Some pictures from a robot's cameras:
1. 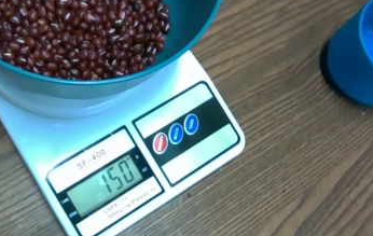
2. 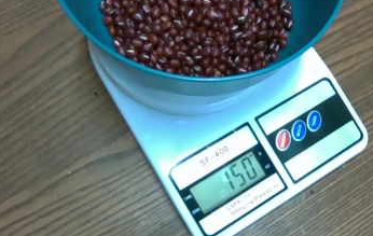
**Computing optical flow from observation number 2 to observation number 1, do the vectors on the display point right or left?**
Left

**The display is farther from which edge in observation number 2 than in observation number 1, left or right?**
Left

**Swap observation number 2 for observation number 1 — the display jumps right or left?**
Left

